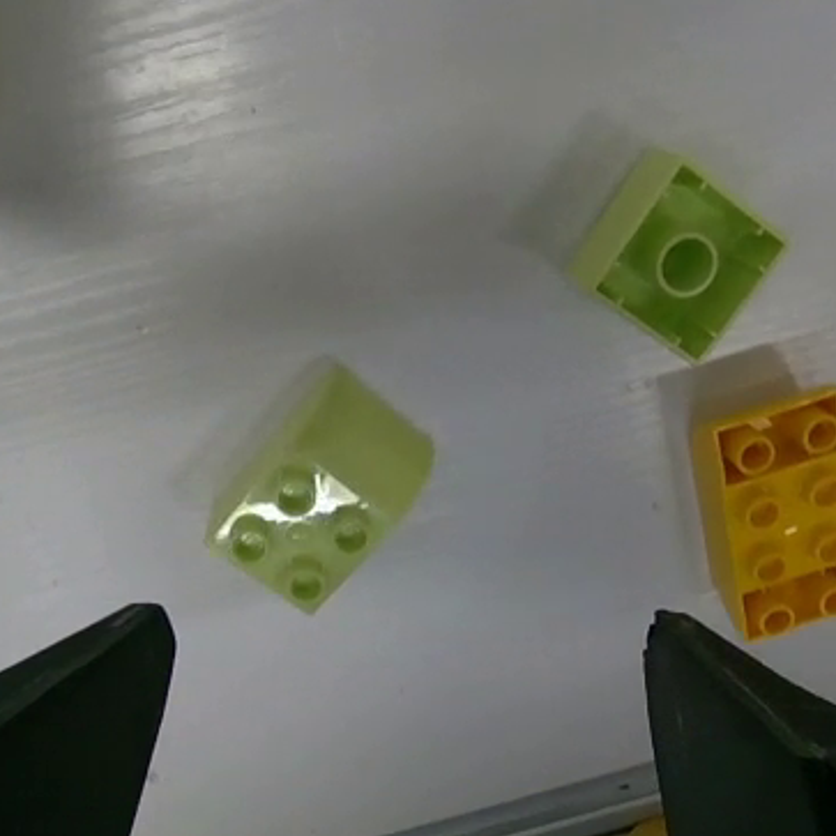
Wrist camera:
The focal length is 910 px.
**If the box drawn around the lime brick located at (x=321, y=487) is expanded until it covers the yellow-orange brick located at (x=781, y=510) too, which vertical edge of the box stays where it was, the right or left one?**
left

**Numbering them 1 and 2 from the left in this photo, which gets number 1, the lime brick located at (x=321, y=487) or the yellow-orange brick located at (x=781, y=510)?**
the lime brick

